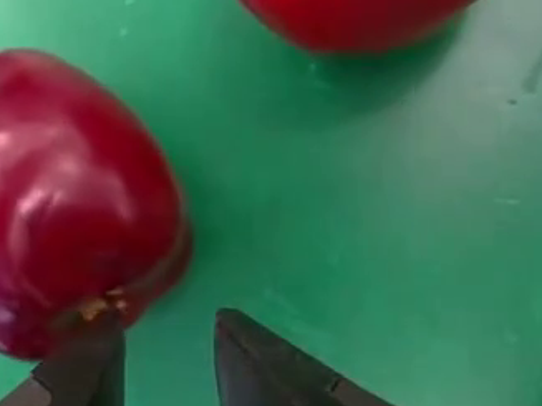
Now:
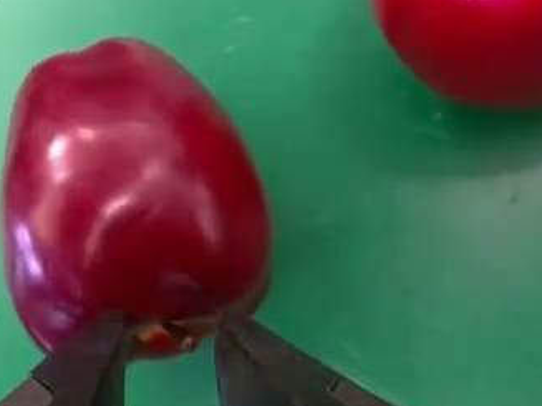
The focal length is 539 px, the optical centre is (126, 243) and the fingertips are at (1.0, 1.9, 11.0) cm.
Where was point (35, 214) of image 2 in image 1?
out of view
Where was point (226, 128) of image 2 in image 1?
[123, 116]
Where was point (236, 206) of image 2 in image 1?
[144, 184]
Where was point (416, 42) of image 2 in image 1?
[268, 6]
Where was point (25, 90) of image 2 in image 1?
out of view
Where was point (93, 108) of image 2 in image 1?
out of view
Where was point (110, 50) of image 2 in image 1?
[0, 64]
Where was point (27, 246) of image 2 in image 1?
out of view
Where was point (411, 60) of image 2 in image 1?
[271, 23]
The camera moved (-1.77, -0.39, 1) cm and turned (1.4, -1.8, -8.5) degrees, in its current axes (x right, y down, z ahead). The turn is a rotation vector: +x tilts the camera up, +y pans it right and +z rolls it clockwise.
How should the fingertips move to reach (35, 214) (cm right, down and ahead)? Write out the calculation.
Match in image 1: out of view, so can't triangulate
Estimated depth ~ 11.7 cm
Right of the camera = (x - centre x) * depth / focal length = (35 - 126) * 11.7 / 539 = -2.0 cm
Down from the camera = (y - centre y) * depth / focal length = (214 - 243) * 11.7 / 539 = -0.6 cm
Offset = (right, down, depth) - fingertips = (-2.0, -0.6, 11.7) - (1.0, 1.9, 11.0) = (-3.0, -2.5, 0.7) cm
Is that point where the fingertips would close? no
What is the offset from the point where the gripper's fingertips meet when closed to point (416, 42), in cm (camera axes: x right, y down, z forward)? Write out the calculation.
Match in image 1: (268, 6)
Lens distortion: small
Without the rotation = (268, 6) rotated by (-1.4, 1.8, 8.5) degrees = (317, 44)
Parallax in x = 317 - 416 = -99 px
Pixels from centre = 317 - 126 = 191 px
Depth = (focal length * move right - pixels from centre * move ahead) / parallax = (539 * (-1.77) - 191 * 1) / (-99) = (-954.03 - 191) / (-99) = -1145.03 / (-99) = 11.6 cm
Right of the camera = (x - centre x) * depth / focal length = (416 - 126) * 11.6 / 539 = 6.2 cm
Down from the camera = (y - centre y) * depth / focal length = (42 - 243) * 11.6 / 539 = -4.3 cm
Offset = (right, down, depth) - fingertips = (6.2, -4.3, 11.6) - (1.0, 1.9, 11.0) = (5.2, -6.2, 0.6) cm
Is that point where the fingertips would close? no
